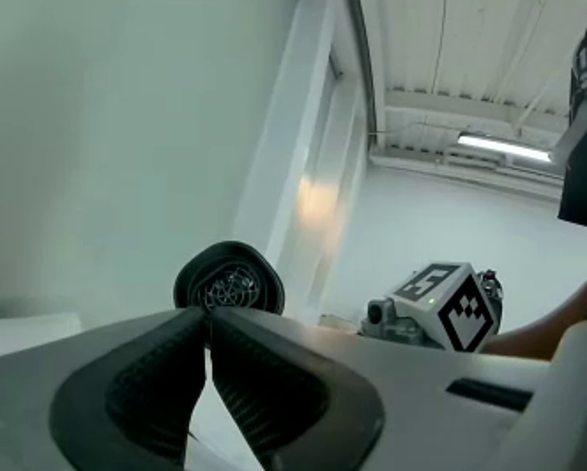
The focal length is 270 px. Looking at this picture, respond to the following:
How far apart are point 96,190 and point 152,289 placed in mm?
415

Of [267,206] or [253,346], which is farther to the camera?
[267,206]

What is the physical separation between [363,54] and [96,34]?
235.2 cm

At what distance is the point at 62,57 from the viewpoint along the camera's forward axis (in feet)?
0.97

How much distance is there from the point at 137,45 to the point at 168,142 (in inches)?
11.09

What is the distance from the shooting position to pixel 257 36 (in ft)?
3.04

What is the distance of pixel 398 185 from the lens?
4.30 m

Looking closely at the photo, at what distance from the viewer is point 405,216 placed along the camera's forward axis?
4.28 meters

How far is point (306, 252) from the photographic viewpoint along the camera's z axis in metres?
2.17

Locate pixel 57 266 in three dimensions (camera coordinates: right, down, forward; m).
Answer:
(-0.497, 0.096, 0.438)

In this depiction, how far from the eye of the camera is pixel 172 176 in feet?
2.34

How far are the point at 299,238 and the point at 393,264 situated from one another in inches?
103.13

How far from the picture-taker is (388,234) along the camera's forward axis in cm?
430.7

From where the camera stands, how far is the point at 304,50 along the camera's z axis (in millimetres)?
1197

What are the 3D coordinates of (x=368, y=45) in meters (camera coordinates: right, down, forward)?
(0.703, -1.453, 1.881)

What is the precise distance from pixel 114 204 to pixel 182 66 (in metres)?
0.44

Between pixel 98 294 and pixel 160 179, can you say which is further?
pixel 160 179

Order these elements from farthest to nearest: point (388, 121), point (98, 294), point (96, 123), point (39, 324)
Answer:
point (388, 121), point (98, 294), point (96, 123), point (39, 324)

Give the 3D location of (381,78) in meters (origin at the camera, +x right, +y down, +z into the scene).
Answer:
(0.911, -1.407, 2.339)

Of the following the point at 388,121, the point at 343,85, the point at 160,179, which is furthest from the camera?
the point at 388,121

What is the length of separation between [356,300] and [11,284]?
434.9 centimetres

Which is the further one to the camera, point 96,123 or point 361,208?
point 361,208

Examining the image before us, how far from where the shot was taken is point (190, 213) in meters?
0.85
